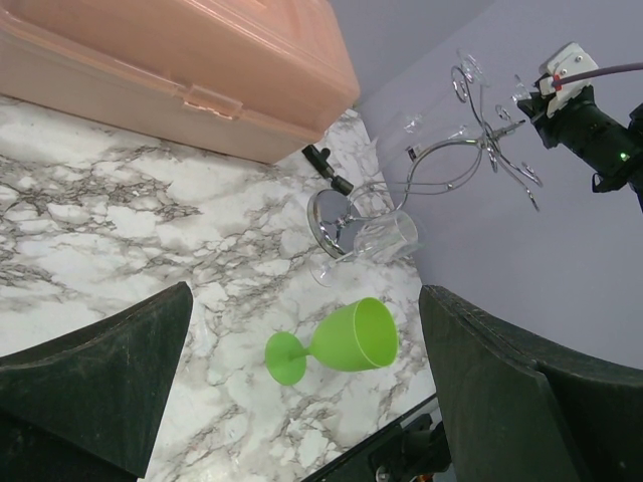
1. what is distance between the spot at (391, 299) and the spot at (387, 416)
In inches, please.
9.2 in
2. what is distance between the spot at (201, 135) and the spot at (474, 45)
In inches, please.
26.4 in
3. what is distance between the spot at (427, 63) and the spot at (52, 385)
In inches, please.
41.0 in
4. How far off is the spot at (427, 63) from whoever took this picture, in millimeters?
951 mm
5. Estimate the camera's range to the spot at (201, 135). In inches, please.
21.9 in
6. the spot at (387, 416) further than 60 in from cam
no
